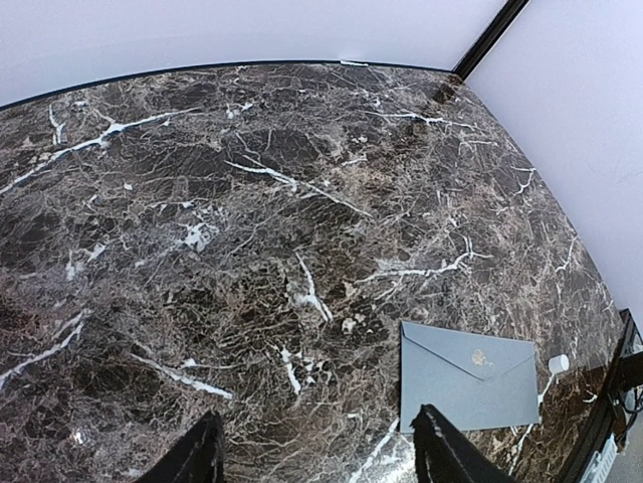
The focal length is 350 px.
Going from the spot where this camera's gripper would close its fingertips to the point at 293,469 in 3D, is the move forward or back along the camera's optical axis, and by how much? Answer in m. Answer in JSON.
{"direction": "forward", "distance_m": 0.138}

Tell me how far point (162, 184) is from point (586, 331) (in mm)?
666

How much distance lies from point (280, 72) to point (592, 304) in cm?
68.0

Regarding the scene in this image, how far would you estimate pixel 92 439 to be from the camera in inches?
7.41

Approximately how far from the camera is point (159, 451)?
20.4 centimetres

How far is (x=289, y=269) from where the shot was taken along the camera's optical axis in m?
0.316

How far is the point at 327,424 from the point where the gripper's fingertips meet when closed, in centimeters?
19.1

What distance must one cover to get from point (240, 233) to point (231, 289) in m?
0.056

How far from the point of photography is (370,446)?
25.9cm

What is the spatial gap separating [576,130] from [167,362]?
2.808ft

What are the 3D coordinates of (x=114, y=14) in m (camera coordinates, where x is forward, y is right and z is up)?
(0.294, -0.232, 0.266)

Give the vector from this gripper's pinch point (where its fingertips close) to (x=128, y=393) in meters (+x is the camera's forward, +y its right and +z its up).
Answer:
(0.123, -0.141, -0.059)

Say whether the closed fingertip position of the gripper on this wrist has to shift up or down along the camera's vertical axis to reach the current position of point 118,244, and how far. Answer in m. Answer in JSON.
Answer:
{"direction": "up", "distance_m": 0.053}

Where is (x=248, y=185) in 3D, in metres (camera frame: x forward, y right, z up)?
(0.344, -0.065, 0.058)

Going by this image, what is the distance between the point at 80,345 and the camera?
21.7 centimetres

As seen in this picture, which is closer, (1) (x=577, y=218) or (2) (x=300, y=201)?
(2) (x=300, y=201)

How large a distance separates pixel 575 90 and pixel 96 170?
2.882 ft

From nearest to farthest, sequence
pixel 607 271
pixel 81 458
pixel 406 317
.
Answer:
pixel 81 458 → pixel 406 317 → pixel 607 271

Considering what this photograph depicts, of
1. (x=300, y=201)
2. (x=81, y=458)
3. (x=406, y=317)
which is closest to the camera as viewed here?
(x=81, y=458)

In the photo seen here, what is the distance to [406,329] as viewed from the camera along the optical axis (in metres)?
0.326

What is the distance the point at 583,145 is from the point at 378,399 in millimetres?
718

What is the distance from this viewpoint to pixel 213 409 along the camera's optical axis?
0.768 feet

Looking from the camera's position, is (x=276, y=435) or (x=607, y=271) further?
(x=607, y=271)

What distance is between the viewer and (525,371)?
0.355 m

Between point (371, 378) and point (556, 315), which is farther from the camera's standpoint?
point (556, 315)

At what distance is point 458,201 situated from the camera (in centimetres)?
46.0

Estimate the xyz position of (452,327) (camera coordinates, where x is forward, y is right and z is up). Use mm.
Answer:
(350, 153, -93)
